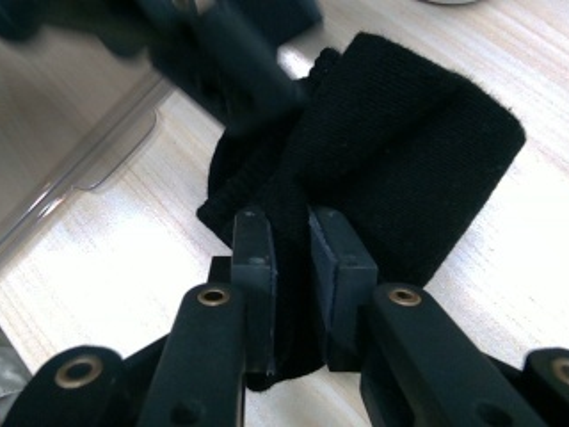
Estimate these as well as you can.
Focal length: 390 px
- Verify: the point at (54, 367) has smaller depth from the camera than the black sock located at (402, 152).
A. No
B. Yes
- B. Yes
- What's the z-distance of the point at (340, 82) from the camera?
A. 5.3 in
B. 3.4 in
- B. 3.4 in
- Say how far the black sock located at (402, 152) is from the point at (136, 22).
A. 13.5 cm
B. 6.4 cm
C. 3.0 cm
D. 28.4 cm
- B. 6.4 cm
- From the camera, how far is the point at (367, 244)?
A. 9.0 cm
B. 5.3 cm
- A. 9.0 cm
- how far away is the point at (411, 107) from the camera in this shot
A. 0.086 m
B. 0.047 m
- A. 0.086 m
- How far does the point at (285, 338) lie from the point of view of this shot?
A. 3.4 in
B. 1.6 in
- A. 3.4 in
